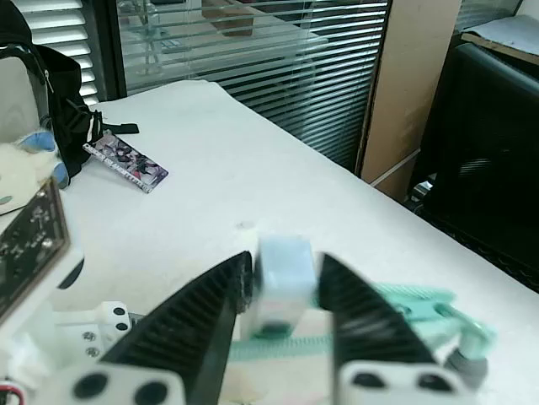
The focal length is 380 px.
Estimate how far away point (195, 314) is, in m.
0.100
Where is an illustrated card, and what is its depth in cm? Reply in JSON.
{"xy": [127, 159], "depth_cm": 49.2}
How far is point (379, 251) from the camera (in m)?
0.450
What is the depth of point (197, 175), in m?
0.516
